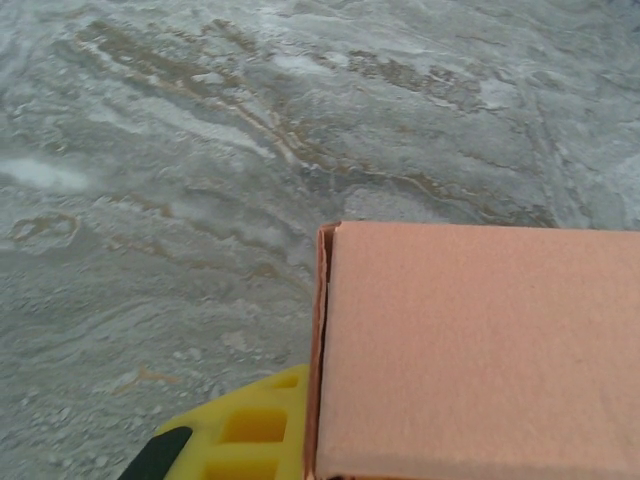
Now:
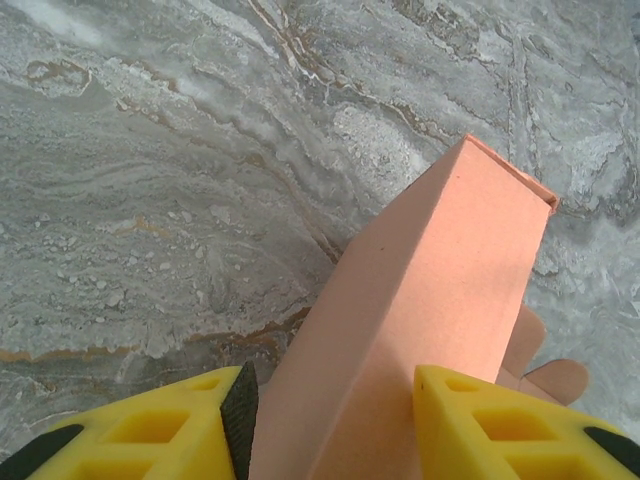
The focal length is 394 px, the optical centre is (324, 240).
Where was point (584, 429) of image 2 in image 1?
on the gripper
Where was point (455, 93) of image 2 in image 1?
[470, 148]
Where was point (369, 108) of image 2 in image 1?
[381, 185]
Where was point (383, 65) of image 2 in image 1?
[386, 138]
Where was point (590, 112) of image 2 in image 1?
[622, 132]
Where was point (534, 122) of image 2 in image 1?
[564, 157]
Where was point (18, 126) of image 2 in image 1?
[3, 293]
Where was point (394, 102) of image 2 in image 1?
[406, 173]
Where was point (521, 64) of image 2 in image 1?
[532, 103]
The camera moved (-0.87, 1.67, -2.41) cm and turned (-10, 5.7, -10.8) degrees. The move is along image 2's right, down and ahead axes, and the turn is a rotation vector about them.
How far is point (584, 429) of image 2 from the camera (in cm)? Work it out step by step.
In image 1: it moves with the camera, so can't triangulate
Depth: about 6.1 cm
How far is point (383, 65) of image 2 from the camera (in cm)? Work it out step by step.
In image 1: (386, 138)
Lens distortion: small
Without the rotation = (386, 138) rotated by (10, -5.7, 10.8) degrees = (374, 73)
Shift in x = 374 - 383 = -9 px, too small to triangulate
Depth: about 26.1 cm
